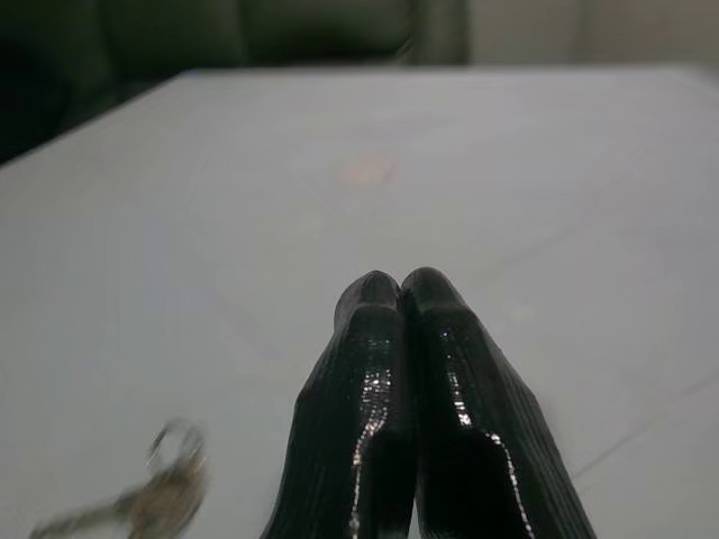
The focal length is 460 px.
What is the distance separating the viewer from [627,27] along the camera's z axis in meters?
1.026

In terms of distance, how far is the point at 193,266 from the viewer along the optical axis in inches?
11.50

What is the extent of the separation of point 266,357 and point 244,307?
0.044m

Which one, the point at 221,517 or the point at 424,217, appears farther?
the point at 424,217

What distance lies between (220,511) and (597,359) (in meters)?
0.170

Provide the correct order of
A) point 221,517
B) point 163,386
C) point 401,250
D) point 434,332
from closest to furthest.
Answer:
point 434,332 → point 221,517 → point 163,386 → point 401,250

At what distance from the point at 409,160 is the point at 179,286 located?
0.761ft

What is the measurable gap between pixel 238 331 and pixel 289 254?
2.86 inches

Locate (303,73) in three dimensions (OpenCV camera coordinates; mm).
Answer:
(-108, -388, 916)

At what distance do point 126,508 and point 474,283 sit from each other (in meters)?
0.194

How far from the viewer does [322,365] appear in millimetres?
68

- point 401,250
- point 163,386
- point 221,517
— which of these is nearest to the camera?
point 221,517

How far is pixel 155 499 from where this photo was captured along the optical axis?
168mm

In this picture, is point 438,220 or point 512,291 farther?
point 438,220

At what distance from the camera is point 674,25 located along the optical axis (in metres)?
0.862

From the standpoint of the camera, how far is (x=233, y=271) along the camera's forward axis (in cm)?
28.5

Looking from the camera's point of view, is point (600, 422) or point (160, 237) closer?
point (600, 422)

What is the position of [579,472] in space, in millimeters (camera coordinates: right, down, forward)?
(81, 75, 163)

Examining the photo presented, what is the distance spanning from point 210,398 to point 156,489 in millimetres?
43

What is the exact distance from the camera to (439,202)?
33.9 centimetres

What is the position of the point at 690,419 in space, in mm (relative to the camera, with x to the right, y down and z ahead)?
(131, 60, 176)

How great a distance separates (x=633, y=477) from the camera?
16.0 centimetres

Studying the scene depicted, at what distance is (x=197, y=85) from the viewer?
2.973 feet
